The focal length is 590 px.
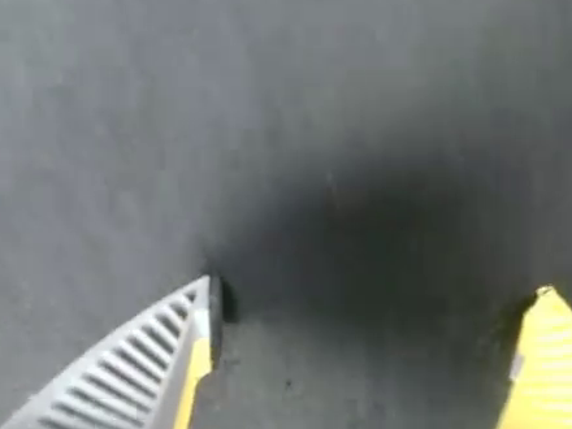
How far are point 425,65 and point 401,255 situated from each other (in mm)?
41

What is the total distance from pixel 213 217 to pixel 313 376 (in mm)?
50

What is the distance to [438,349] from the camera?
14.2 centimetres

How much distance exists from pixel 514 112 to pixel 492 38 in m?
0.015

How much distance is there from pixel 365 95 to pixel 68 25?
0.190 ft

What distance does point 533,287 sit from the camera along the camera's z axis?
13.3 cm

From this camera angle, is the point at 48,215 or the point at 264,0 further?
the point at 48,215

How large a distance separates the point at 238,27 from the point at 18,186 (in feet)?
0.197

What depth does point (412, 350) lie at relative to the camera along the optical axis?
0.143 m

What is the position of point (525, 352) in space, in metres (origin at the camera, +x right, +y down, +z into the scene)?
(0.043, 0.025, 0.111)

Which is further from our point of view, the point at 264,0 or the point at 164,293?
the point at 164,293

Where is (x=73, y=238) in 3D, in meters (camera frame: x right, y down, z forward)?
(-0.048, 0.006, 0.132)

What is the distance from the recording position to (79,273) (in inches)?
5.40

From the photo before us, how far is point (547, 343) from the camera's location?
0.112 meters

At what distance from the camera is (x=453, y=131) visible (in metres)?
0.117

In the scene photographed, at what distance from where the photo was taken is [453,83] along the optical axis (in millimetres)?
112

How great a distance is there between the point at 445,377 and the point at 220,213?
6.8 cm

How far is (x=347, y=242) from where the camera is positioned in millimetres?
130

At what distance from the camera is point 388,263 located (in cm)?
13.2

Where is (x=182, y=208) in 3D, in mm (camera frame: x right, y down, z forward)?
(-23, -1, 128)
